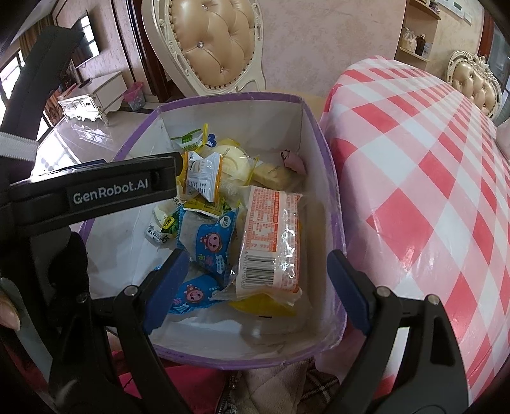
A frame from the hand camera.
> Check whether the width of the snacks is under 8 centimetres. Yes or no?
yes
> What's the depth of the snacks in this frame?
The snacks sits 16.5 centimetres from the camera.
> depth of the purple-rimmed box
Measured from the camera, the purple-rimmed box is 16.0 centimetres away.
